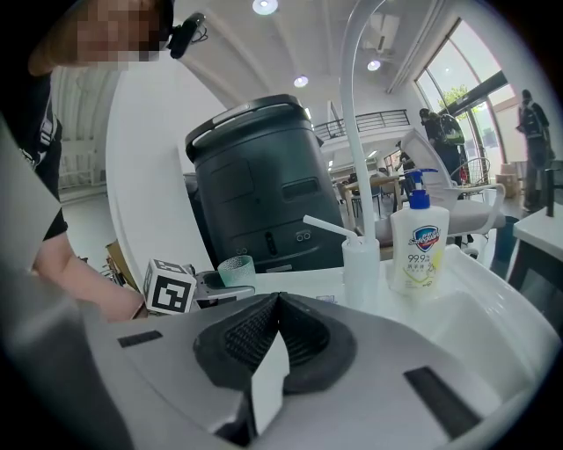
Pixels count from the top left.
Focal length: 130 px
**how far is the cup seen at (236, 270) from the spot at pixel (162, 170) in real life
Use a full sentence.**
As the crow flies, the spot at pixel (162, 170) to the cup seen at (236, 270) is 41.5 cm.

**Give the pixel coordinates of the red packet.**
This image doesn't seem to have a red packet in it.

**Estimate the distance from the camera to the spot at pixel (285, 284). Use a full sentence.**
The z-distance from the camera to the spot at pixel (285, 284) is 29.7 cm.

